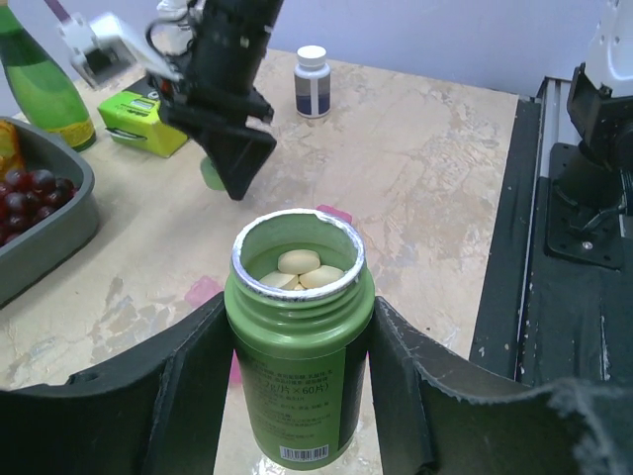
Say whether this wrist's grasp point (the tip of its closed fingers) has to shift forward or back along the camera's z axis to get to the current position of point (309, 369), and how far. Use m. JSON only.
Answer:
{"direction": "back", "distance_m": 0.034}

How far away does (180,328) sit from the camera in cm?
10.6

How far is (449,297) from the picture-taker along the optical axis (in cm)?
36.5

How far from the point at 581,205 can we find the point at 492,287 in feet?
0.495

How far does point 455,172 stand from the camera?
0.485 m

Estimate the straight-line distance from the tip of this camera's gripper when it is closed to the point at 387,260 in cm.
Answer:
25.6

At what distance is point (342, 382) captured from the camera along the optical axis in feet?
0.405

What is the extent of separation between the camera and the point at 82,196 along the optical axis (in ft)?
1.208

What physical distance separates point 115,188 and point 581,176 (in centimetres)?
53.1

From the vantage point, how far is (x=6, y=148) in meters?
0.418

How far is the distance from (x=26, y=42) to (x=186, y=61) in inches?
10.46

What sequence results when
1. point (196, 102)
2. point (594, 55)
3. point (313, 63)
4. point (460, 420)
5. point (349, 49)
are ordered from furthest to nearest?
point (349, 49), point (313, 63), point (594, 55), point (196, 102), point (460, 420)

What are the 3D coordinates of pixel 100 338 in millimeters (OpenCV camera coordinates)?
(-197, 87, 338)

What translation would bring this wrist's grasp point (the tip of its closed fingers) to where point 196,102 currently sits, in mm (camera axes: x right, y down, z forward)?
(-93, -134, 157)

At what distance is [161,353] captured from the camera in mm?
88

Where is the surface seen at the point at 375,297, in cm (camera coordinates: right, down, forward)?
(1.7, 1.9, 12.7)

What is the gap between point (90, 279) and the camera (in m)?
0.381

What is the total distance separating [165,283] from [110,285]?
0.179 feet

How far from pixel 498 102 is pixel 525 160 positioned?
0.147 metres

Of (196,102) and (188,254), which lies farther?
(188,254)

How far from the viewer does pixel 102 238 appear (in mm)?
416

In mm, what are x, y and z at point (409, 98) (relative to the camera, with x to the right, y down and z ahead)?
(137, -224, 604)

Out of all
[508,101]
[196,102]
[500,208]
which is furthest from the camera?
[508,101]

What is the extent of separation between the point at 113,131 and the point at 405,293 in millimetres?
417

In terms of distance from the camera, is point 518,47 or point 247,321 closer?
point 247,321

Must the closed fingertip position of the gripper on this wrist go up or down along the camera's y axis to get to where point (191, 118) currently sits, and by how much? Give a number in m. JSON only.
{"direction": "up", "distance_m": 0.120}

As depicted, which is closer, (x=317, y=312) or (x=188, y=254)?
(x=317, y=312)
